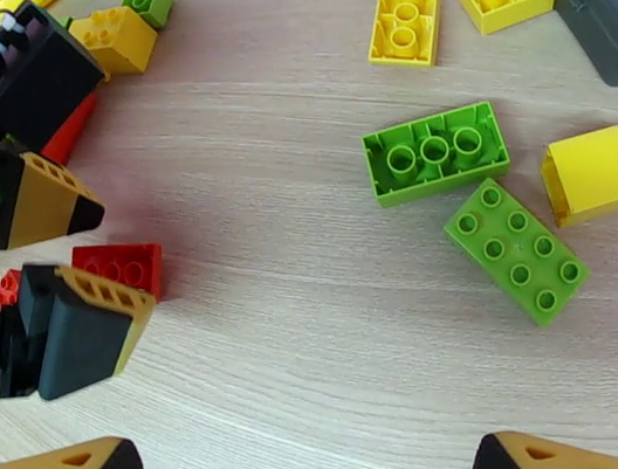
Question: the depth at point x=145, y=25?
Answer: Judging by eye, point x=145, y=25 is 11.6 in from the camera.

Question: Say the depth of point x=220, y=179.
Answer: The z-distance from the camera to point x=220, y=179 is 10.6 in.

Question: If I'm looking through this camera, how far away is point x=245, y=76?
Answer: From where the picture was taken, point x=245, y=76 is about 11.0 in away.

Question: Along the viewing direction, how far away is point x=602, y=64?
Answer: Looking through the camera, point x=602, y=64 is about 8.0 in away.

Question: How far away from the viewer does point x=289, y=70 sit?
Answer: The picture puts point x=289, y=70 at a depth of 10.6 in.

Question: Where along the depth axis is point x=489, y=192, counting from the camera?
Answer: In this image, the depth of point x=489, y=192 is roughly 8.0 in.

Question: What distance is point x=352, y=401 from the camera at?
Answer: The range from the camera to point x=352, y=401 is 8.8 in.

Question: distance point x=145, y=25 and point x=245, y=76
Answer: The real-world distance between point x=145, y=25 and point x=245, y=76 is approximately 3.4 in.

